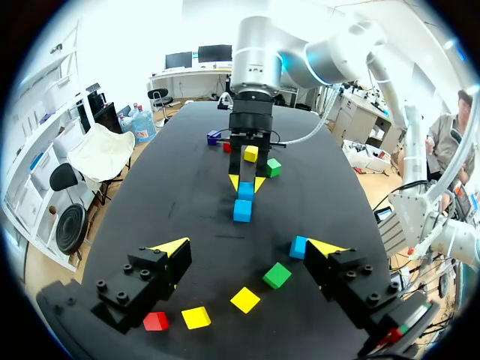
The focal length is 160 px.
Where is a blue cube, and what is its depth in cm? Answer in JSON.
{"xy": [242, 209], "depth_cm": 28.1}
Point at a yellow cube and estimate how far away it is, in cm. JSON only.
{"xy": [245, 299], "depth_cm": 17.8}
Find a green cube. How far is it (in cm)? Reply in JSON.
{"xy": [279, 274], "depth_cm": 20.6}
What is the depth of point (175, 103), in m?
2.485
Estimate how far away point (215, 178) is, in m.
0.368
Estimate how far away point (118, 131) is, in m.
1.265
